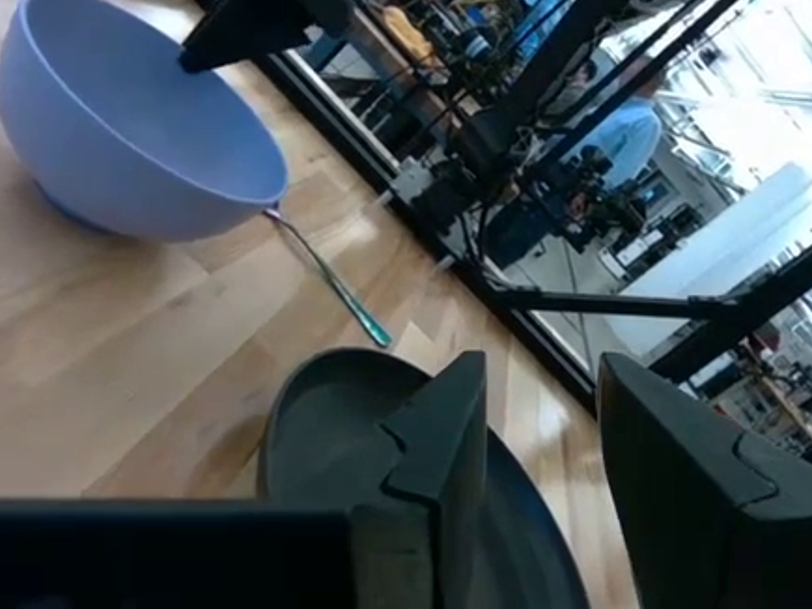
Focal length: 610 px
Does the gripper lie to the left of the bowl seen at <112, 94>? No
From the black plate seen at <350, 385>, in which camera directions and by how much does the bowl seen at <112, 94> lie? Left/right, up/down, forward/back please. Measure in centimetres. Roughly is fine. left 13 / up 18 / back 3
